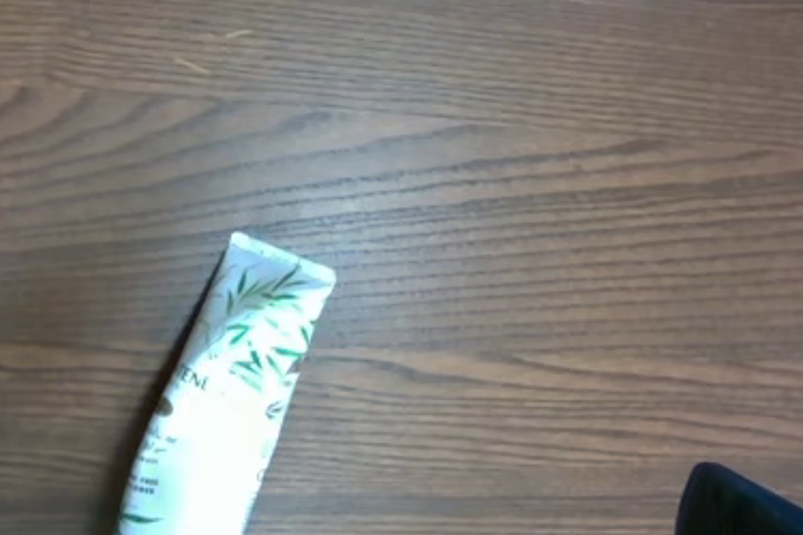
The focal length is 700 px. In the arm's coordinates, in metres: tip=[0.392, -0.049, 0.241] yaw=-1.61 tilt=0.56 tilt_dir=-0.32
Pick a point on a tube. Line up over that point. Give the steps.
Tube: pixel (213, 435)
Going straight down, the gripper lands at: (217, 373)
Error right in the picture ≈ -0.002 m
Error up in the picture ≈ -0.026 m
Picture right, in the arm's axes = (cos(yaw), sin(yaw)) = (cos(-1.61), sin(-1.61)) = (-0.039, -0.999)
Picture up, in the arm's axes = (-sin(yaw), cos(yaw)) = (0.999, -0.039)
Move = error right · picture right + error up · picture up = -0.002 · (-0.039, -0.999) + (-0.026) · (0.999, -0.039) = (-0.026, 0.003) m
Target = tip + move = (0.392, -0.049) + (-0.026, 0.003) = (0.366, -0.046) m
Length of the move = √((-0.026)² + 0.003²) = 0.026 m
Lined up to begin with (within 0.02 m)? 0.026 ≥ 0.02, so no
